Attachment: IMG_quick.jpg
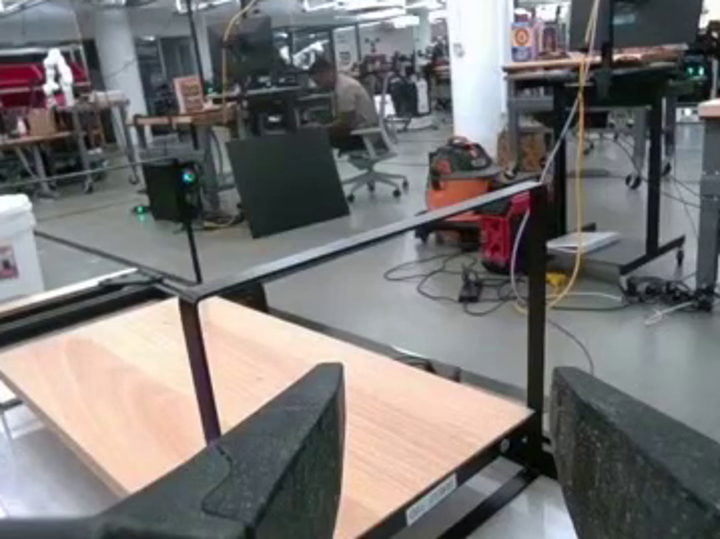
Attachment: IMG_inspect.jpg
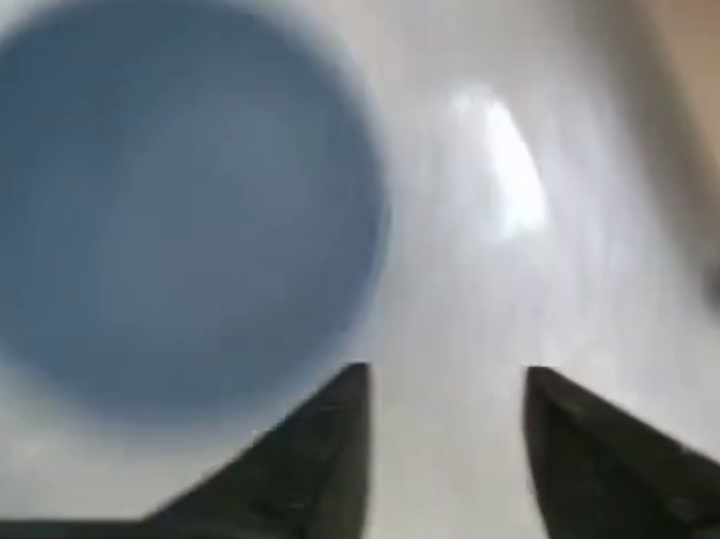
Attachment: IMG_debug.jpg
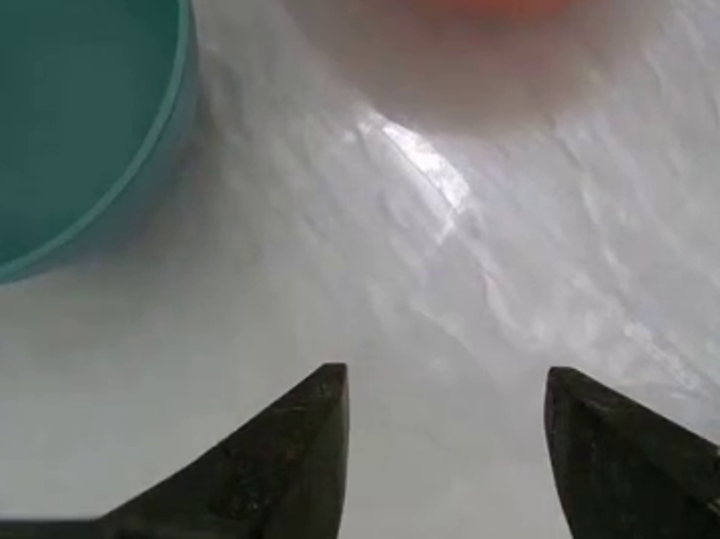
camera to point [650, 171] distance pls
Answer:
It's roughly 0.26m from the lens.
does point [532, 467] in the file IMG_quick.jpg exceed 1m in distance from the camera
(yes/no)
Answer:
no
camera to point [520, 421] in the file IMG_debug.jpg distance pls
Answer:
Around 0.25m.
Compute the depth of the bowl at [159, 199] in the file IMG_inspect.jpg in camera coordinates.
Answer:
The bowl at [159, 199] in the file IMG_inspect.jpg sits about 0.29m away.
